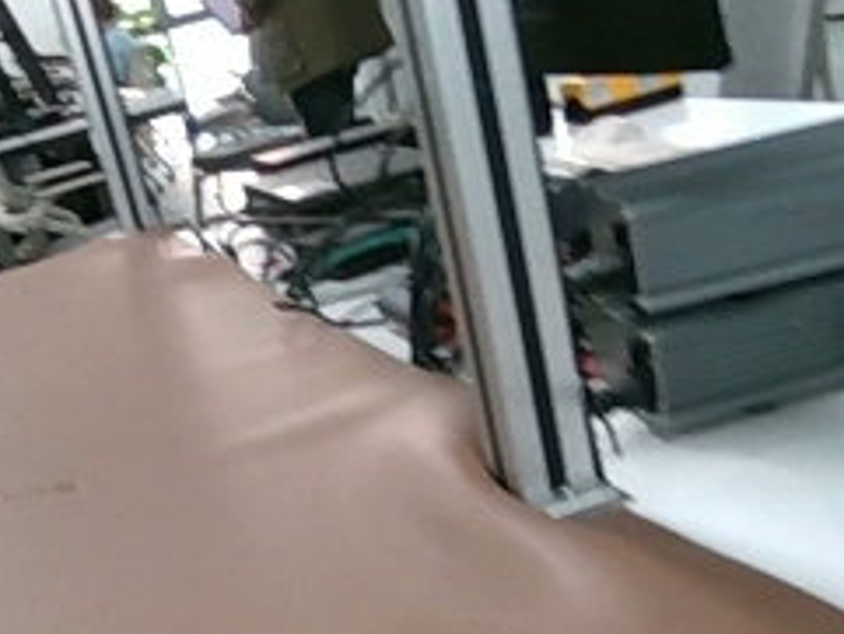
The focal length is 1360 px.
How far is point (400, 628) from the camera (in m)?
0.56
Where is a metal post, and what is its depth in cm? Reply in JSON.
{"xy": [474, 222], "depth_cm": 58.0}
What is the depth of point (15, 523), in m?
0.80
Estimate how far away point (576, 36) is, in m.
1.03
